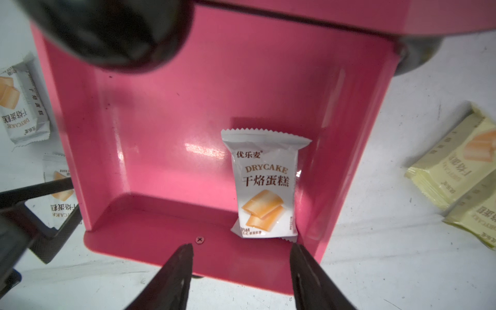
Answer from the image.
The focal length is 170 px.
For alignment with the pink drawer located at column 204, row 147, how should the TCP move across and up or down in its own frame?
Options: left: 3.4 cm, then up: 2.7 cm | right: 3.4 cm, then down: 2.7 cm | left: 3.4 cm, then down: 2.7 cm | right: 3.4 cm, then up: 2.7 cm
left: 3.4 cm, then up: 2.7 cm
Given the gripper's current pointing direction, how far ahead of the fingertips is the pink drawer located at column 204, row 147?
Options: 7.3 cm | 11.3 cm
7.3 cm
